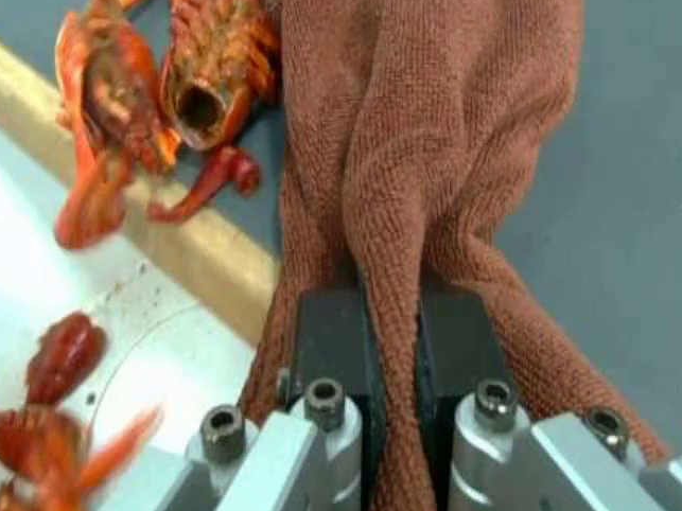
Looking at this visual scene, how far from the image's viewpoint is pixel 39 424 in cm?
22.5

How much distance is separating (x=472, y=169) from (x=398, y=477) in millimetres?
72

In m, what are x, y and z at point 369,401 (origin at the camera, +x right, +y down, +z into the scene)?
(0.005, 0.019, 0.091)

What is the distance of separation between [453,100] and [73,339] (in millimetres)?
198

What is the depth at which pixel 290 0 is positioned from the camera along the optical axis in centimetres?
16.7

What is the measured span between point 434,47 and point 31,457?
206 millimetres

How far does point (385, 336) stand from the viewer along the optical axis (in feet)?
0.35

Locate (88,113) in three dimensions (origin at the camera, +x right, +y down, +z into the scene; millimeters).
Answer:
(-83, -35, 169)

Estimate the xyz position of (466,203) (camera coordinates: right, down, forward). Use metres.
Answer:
(0.034, -0.011, 0.140)

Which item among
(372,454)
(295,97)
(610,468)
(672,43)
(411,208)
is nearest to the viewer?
(610,468)

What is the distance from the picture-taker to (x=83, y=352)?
0.24 meters

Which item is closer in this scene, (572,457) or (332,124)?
(572,457)

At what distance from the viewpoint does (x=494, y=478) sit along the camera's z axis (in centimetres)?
8.4

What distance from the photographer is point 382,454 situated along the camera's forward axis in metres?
0.10

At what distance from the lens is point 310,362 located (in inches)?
3.88

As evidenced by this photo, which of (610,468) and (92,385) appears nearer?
(610,468)

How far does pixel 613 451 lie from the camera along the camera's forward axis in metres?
0.08

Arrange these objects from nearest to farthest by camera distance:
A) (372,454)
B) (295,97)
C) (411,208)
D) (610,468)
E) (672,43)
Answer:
(610,468)
(372,454)
(411,208)
(295,97)
(672,43)

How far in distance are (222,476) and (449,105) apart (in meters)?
0.09

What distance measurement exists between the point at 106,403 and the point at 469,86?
0.19 m

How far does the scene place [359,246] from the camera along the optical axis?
12.0 centimetres

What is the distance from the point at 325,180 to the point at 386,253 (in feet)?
0.10

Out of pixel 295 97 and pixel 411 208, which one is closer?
pixel 411 208
